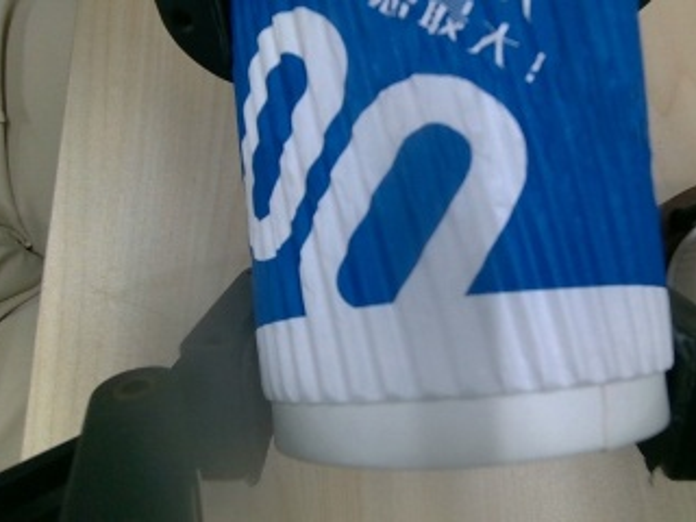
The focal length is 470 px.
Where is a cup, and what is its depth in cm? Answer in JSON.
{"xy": [446, 229], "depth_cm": 5.5}
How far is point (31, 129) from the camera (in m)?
0.259
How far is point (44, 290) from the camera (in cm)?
16.0
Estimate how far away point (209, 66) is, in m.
0.079
